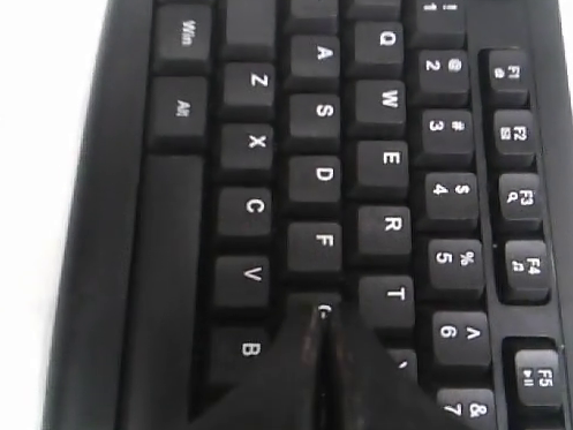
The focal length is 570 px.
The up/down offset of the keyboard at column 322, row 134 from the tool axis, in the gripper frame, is 3.9 cm up.
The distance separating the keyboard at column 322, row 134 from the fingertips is 7.0 cm.
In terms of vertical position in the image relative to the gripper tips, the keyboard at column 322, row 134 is further up.
